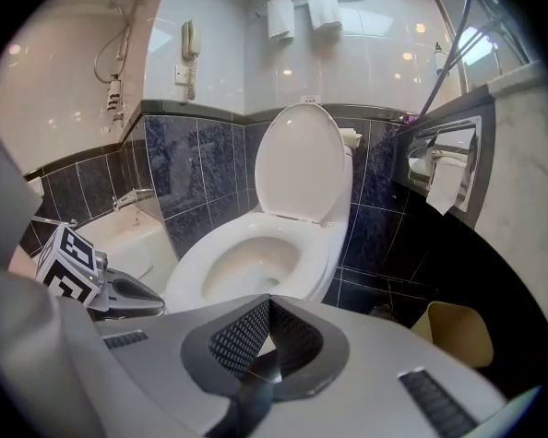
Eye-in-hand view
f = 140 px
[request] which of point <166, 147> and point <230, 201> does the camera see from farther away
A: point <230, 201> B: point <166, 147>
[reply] A
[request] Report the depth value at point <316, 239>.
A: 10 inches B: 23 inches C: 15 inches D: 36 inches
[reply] C
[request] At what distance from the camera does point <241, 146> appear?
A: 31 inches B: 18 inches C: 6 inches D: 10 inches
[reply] A
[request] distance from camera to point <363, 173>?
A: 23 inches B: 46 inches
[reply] A
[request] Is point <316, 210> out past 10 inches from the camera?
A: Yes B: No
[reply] A
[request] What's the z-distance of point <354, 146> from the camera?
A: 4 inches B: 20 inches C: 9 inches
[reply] B
